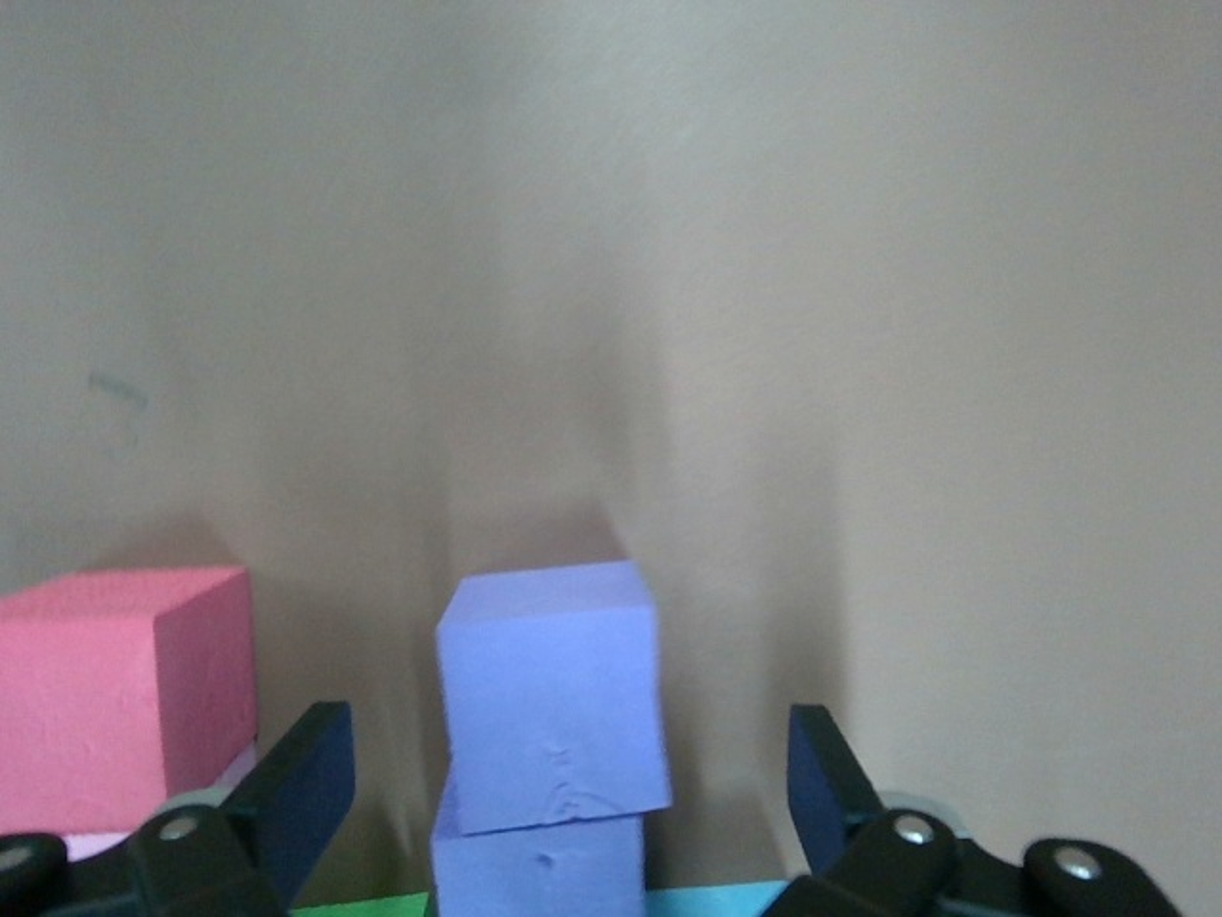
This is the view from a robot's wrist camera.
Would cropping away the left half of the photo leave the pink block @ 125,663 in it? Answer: no
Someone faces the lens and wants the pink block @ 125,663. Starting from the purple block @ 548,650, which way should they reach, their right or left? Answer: right
